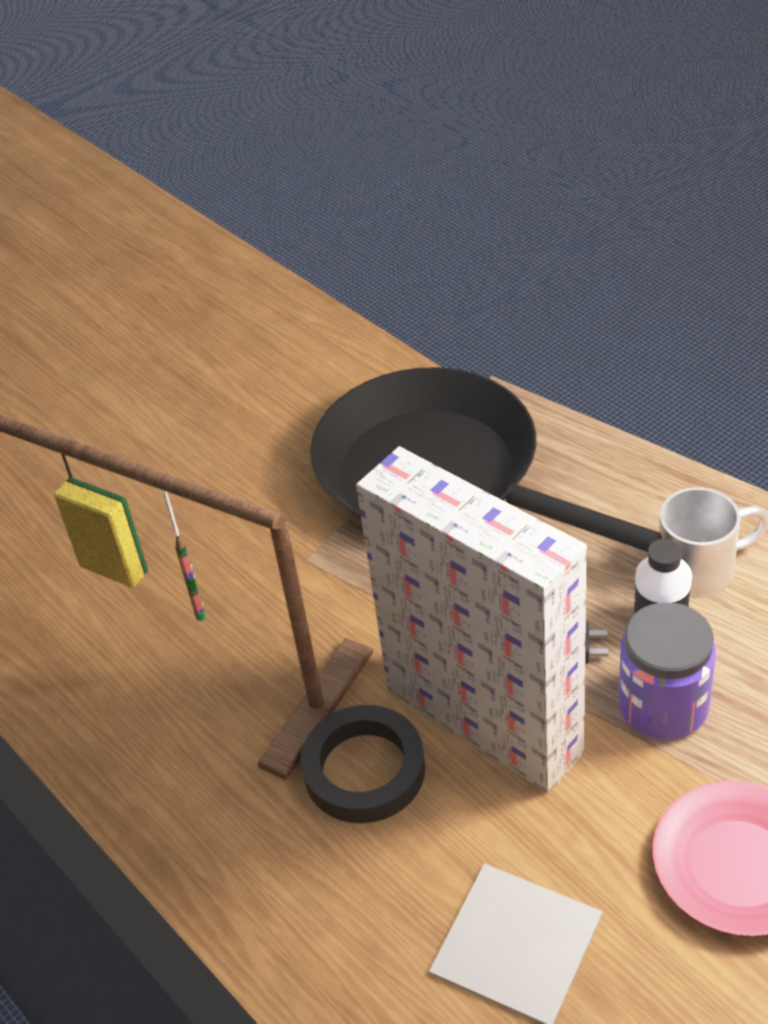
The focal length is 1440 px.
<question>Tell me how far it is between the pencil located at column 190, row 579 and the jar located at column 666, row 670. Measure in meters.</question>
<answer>0.43m.</answer>
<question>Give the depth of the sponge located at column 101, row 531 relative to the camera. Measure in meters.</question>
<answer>1.28m.</answer>
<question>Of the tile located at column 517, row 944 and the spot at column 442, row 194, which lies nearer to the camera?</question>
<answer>The tile located at column 517, row 944.</answer>
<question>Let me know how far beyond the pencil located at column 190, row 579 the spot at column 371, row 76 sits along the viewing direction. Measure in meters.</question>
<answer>2.11m.</answer>
